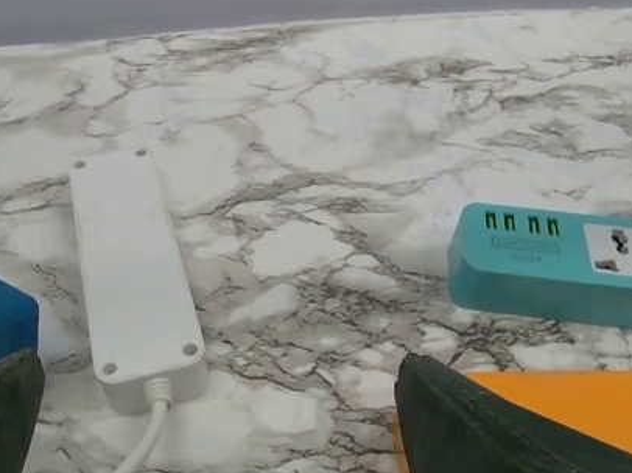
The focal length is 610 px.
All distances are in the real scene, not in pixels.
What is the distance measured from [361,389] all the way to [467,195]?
0.157 meters

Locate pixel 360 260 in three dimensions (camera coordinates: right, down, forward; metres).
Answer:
(0.024, 0.014, 0.349)

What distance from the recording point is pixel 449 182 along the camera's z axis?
39.8 centimetres

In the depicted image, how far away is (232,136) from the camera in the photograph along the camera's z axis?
0.422m

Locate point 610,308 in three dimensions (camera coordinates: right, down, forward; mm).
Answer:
(145, 37, 316)

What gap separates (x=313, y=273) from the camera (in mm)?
340

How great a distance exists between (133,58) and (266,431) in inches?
13.43

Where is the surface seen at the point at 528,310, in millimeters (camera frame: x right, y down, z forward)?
(108, 39, 324)

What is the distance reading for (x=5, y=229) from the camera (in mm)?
351

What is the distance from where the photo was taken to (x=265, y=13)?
53.6 centimetres

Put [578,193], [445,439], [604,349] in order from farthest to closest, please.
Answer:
[578,193] → [604,349] → [445,439]

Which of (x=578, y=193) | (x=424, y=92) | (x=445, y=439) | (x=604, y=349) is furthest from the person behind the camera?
(x=424, y=92)

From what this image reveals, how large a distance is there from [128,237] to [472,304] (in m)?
0.182

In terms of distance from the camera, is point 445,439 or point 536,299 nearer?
point 445,439

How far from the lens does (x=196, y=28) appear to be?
53.3cm

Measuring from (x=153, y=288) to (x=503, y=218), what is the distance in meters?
0.186

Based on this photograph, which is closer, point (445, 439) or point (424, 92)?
point (445, 439)

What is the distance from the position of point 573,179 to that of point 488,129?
6.6 centimetres

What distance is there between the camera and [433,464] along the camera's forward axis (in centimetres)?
12.0

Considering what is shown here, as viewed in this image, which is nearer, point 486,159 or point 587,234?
point 587,234

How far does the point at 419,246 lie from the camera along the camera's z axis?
1.174 feet

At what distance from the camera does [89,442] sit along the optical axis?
261 mm

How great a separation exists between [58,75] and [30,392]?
39.4cm
